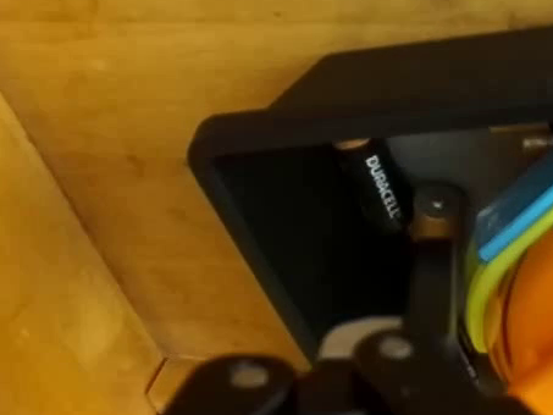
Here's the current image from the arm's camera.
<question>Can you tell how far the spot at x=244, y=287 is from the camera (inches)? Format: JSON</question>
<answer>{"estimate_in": 12.9}</answer>
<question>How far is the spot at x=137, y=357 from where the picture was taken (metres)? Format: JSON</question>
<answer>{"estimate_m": 0.368}</answer>
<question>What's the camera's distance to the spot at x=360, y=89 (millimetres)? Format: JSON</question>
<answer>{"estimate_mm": 195}</answer>
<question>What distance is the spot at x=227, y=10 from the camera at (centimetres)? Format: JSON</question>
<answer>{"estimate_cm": 24.1}</answer>
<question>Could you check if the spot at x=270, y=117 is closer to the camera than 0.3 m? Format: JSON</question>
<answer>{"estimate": true}</answer>
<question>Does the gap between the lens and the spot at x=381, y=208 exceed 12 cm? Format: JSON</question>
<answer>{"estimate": true}</answer>
